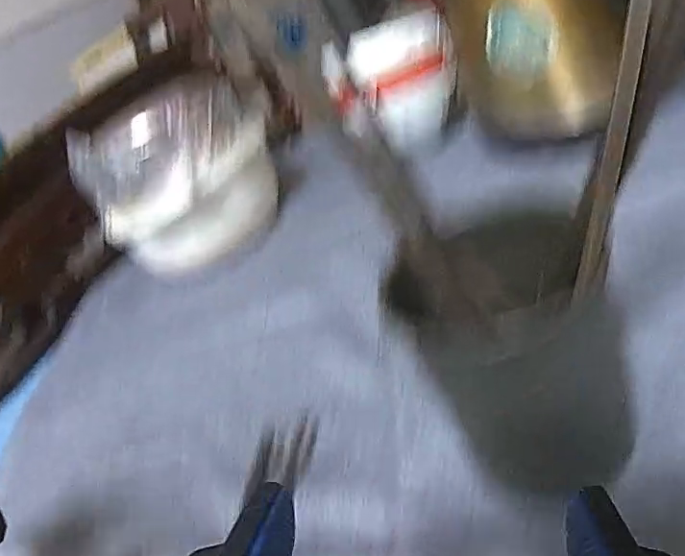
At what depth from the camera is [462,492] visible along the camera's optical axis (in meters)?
0.240

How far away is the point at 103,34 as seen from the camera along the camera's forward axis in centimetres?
209.1

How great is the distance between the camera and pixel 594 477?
0.202 meters

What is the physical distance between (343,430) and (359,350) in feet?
0.198

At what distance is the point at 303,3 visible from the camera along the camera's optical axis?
2.286 metres

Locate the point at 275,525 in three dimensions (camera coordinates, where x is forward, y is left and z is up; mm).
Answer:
(105, 14, -46)

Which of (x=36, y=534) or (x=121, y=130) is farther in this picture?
(x=121, y=130)

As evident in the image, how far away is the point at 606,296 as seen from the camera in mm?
170

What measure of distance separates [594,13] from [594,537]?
396 mm

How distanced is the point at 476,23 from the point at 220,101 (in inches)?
9.63

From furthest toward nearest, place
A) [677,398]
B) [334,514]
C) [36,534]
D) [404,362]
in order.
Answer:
[36,534] → [404,362] → [334,514] → [677,398]

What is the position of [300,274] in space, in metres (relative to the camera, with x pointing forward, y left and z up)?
(0.462, 0.033, 0.003)

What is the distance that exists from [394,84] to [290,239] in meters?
0.163

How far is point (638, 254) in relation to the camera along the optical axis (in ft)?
1.003

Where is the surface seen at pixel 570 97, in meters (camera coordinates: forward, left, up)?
(0.402, -0.164, 0.138)

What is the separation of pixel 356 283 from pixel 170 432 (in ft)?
0.537

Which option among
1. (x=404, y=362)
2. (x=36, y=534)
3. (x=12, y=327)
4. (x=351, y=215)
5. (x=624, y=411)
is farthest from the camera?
(x=12, y=327)

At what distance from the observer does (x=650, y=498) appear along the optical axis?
19.3 centimetres

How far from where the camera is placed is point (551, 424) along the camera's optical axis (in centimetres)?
18.3

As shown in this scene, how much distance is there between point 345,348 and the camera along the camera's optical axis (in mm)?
361

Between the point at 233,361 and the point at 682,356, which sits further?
the point at 233,361

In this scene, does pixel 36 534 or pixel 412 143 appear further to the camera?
pixel 412 143

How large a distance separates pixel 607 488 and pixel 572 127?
0.295m
